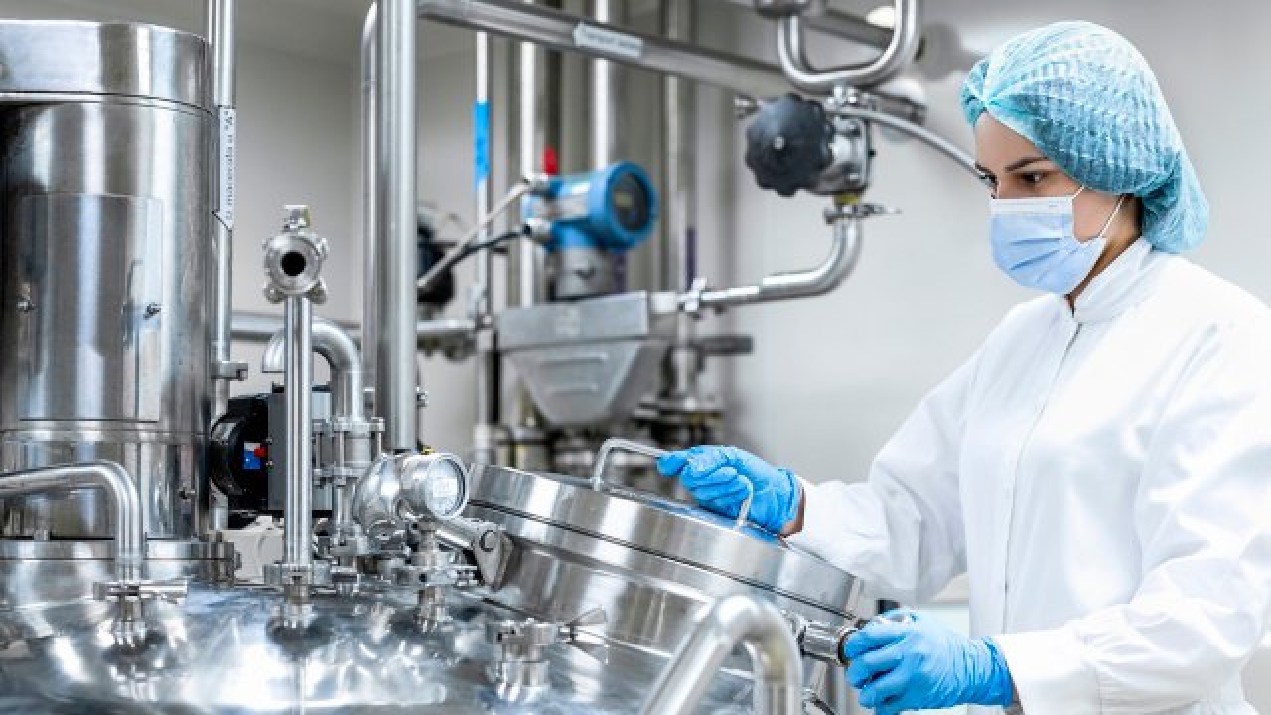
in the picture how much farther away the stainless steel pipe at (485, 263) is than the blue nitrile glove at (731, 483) Approx. 1.69 m.
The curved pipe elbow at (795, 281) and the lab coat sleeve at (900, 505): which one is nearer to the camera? The lab coat sleeve.
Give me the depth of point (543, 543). Approx. 2.89 m.
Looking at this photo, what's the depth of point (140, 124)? Approx. 2.98 m.
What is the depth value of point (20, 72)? Approx. 2.96 m.
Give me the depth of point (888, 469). Approx. 3.36 m.
